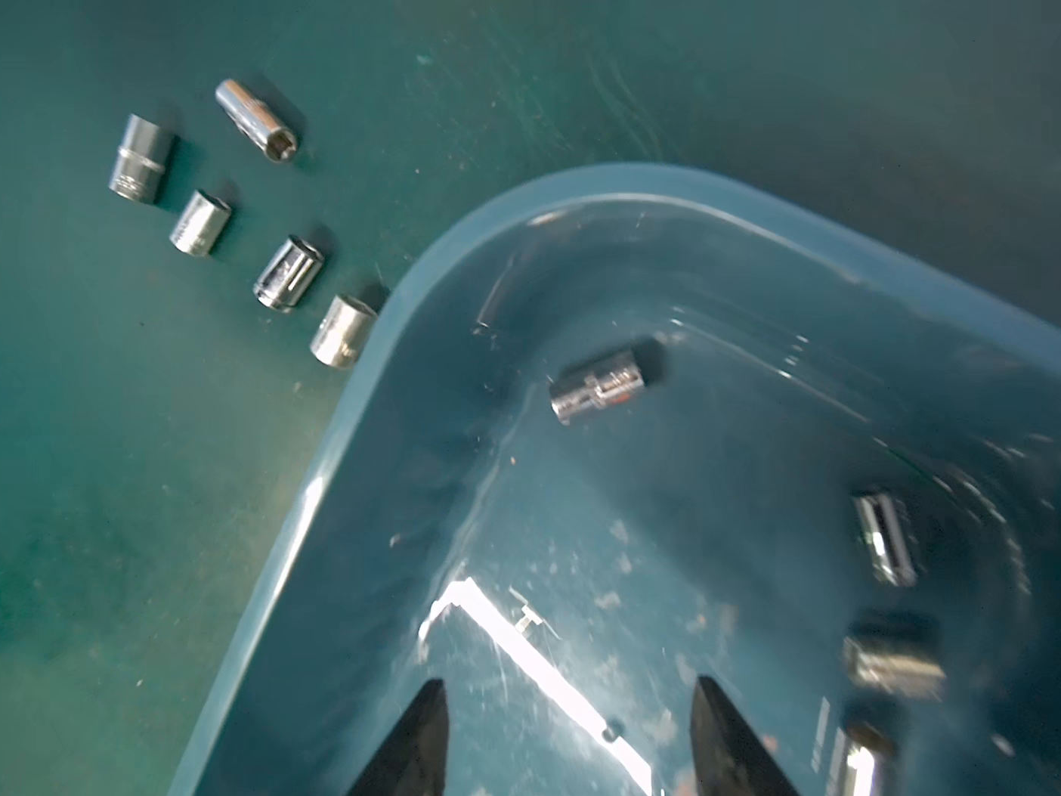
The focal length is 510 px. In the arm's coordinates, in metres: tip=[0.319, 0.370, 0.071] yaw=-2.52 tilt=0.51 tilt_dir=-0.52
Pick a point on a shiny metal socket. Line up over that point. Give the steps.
Shiny metal socket: pixel (263, 127)
Spot straight below the gripper: (600, 622)
Gap right in the picture ≈ -0.106 m
Gap up in the picture ≈ 0.141 m
Picture right, in the arm's axes = (cos(yaw), sin(yaw)) = (cos(-2.52), sin(-2.52)) = (-0.813, -0.582)
Picture up, in the arm's axes = (-sin(yaw), cos(yaw)) = (0.582, -0.813)
Move = gap right * picture right + gap up * picture up = -0.106 * (-0.813, -0.582) + 0.141 * (0.582, -0.813) = (0.168, -0.053) m
Target = tip + move = (0.319, 0.370) + (0.168, -0.053) = (0.487, 0.317) m
Length of the move = sqrt(0.168^2 + (-0.053)^2) = 0.176 m
Lined up before moving (within 0.02 m)? 0.176 >= 0.02, so no
